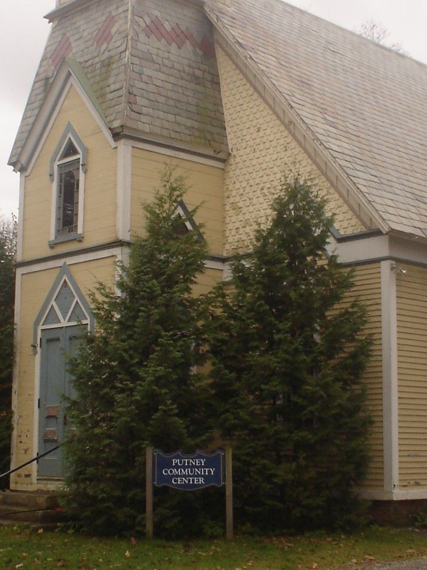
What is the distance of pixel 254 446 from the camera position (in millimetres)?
12797

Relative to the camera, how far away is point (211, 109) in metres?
17.6

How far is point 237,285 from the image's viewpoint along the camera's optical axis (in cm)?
1361

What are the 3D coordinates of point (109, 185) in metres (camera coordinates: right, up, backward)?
(-1.85, 1.77, -15.91)

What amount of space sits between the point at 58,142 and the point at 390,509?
9.21 metres

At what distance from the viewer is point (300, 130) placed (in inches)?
619

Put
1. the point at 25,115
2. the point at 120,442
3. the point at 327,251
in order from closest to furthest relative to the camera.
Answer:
the point at 120,442 < the point at 327,251 < the point at 25,115

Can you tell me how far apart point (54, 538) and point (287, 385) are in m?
3.91

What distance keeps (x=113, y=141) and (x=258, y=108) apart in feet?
9.58

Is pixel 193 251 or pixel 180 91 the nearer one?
pixel 193 251

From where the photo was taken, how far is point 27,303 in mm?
17453

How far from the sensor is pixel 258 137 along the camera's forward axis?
16828 mm

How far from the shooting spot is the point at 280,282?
13375 mm

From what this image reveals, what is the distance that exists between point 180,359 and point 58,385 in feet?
14.9

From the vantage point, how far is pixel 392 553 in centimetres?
1164

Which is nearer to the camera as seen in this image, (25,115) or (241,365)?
(241,365)

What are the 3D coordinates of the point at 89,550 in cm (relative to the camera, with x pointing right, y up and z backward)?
(-159, -339, -1145)

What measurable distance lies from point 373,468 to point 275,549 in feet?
9.24

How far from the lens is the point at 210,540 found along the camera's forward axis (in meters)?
12.2

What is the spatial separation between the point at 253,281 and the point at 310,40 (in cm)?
965

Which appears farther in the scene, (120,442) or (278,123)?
(278,123)

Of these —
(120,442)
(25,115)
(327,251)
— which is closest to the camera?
(120,442)

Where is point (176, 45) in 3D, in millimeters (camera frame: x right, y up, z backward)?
(-739, 4732, -17703)
